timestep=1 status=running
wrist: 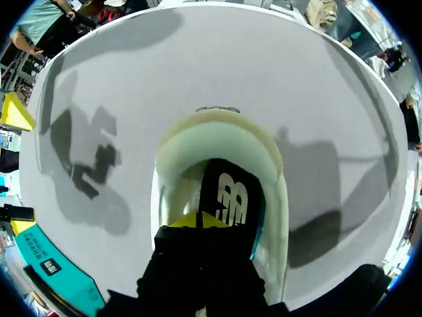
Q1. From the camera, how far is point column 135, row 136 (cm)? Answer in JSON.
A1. {"result_cm": 16.2}

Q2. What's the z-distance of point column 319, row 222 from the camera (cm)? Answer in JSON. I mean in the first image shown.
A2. {"result_cm": 14.9}

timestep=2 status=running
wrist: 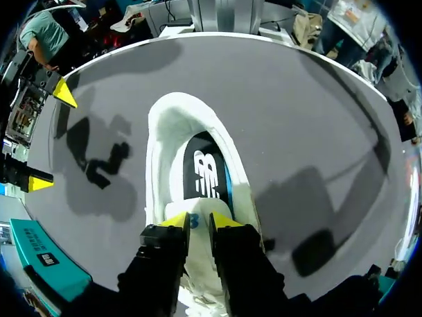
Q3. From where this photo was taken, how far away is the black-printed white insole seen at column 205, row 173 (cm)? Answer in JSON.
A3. {"result_cm": 14.5}

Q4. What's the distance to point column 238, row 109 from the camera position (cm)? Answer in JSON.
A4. {"result_cm": 21.7}

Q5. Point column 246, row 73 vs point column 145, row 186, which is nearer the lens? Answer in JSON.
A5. {"result": "point column 145, row 186"}

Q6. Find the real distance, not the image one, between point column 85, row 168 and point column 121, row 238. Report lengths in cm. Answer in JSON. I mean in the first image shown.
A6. {"result_cm": 12.0}

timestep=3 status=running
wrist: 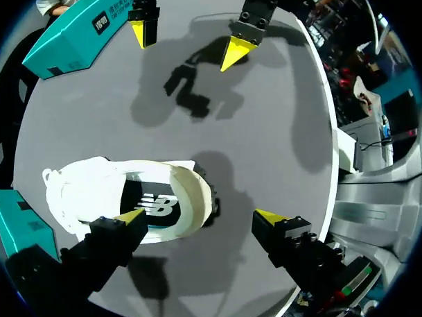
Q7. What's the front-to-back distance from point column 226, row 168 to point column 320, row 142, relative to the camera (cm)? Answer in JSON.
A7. {"result_cm": 3.5}

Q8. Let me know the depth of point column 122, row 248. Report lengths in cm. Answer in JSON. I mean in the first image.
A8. {"result_cm": 15.8}

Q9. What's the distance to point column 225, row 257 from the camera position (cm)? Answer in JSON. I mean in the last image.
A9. {"result_cm": 20.5}

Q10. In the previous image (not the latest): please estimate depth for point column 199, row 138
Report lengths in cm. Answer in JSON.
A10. {"result_cm": 15.1}

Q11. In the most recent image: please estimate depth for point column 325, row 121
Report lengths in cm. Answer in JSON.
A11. {"result_cm": 26.9}

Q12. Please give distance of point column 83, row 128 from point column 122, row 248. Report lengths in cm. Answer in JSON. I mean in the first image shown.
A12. {"result_cm": 19.7}

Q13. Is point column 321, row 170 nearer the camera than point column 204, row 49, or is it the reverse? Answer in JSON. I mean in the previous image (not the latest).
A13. {"result": "point column 321, row 170"}

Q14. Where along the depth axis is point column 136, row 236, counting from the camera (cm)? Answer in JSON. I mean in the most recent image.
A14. {"result_cm": 8.0}

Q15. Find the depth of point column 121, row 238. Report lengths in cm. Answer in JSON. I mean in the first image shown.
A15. {"result_cm": 15.9}

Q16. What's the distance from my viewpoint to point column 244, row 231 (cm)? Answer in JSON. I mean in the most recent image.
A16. {"result_cm": 21.4}

